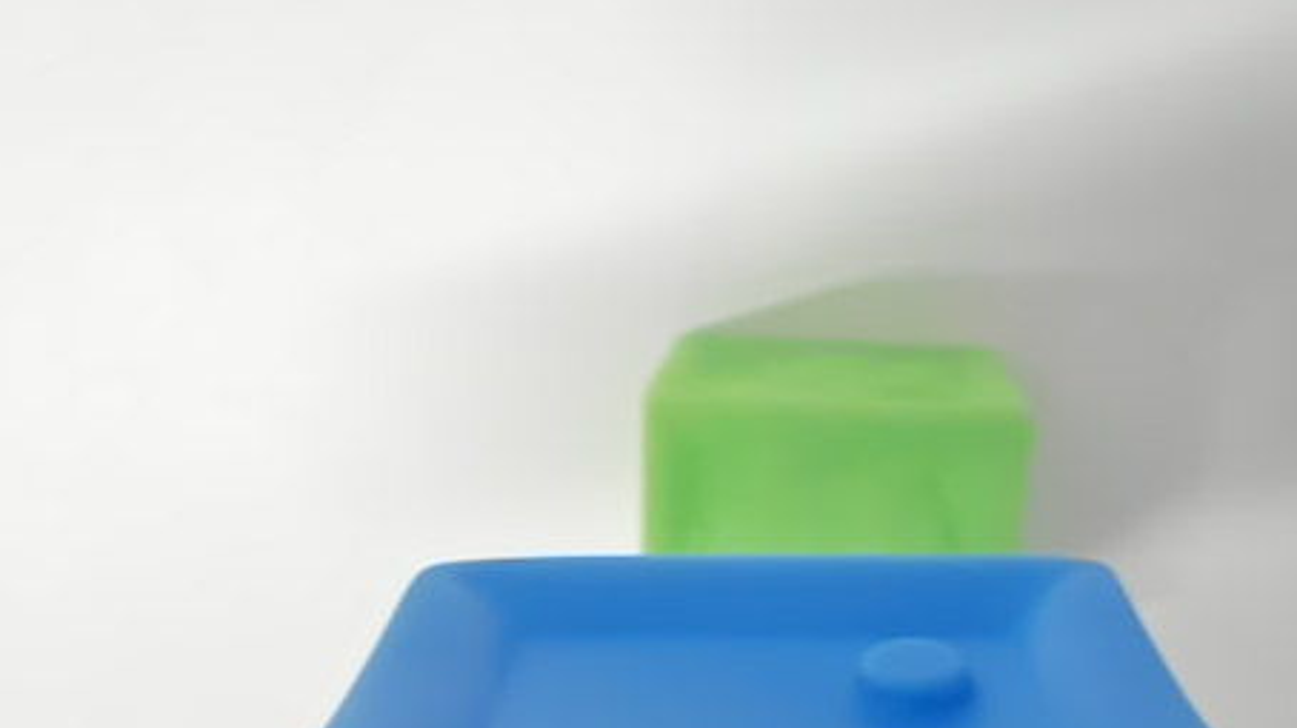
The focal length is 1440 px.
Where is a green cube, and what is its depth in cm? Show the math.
Position in the image: (792, 443)
Endpoints: (647, 442), (1029, 442)
Span in pixels = 1029 - 647 = 382 px
True span ≈ 5.2 cm
Depth = focal length · true span / span in pixels = 1440 · 5.2 / 382 = 19.6 cm
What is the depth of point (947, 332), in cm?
24.4
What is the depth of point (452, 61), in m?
0.23
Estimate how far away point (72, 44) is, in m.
0.23
